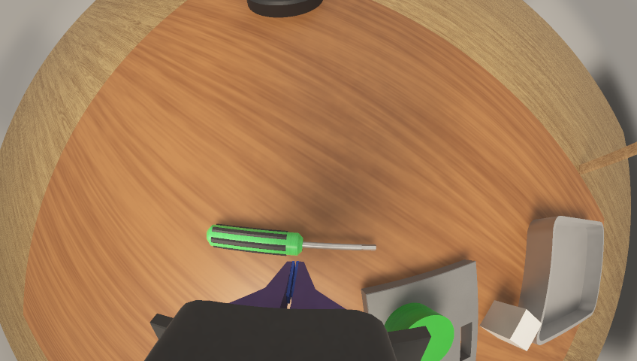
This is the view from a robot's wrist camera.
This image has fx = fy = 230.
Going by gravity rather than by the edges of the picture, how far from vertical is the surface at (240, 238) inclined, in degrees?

81

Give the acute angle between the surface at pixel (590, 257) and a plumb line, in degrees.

1

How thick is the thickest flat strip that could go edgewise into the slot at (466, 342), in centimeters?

1.1

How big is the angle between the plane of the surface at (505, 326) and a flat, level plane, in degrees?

90

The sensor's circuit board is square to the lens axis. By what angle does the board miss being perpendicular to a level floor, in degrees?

77

